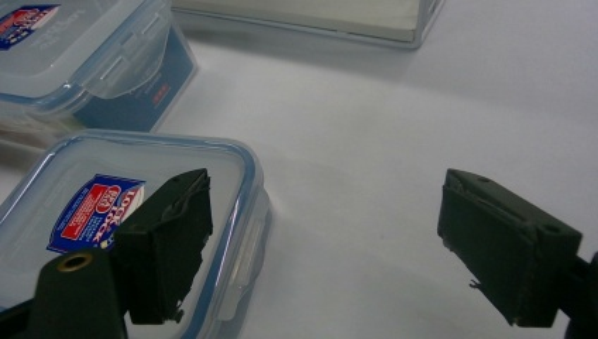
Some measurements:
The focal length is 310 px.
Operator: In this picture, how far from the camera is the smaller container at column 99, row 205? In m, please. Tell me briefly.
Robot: Looks like 0.133 meters.
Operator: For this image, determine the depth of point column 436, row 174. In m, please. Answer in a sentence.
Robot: Point column 436, row 174 sits about 0.168 meters away.
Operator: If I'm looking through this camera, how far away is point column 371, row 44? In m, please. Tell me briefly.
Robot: Somewhere near 0.233 meters.
